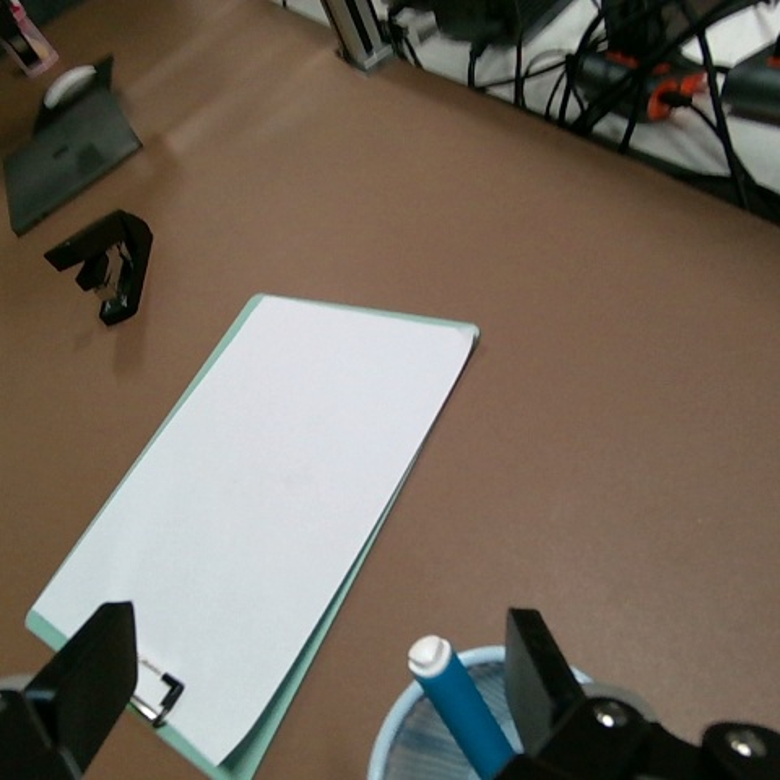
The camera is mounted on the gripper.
Query: Tell me the end-effector-frame translation to the blue marker at <470, 719>.
Result: right by 4.3 centimeters, down by 4.4 centimeters, forward by 2.3 centimeters
